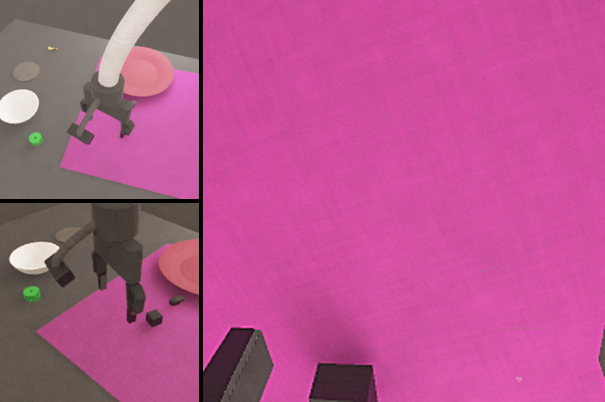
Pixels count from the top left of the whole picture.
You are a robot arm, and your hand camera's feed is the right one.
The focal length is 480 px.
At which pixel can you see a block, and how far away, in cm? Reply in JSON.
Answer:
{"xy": [345, 399], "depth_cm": 17.3}

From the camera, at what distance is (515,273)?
167 mm

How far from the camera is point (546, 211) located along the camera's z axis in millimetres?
156

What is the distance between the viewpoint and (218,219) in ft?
0.547

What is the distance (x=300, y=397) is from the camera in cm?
20.5

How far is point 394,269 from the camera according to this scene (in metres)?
0.170

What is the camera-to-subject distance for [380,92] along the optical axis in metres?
0.143

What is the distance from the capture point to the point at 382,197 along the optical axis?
0.158 m
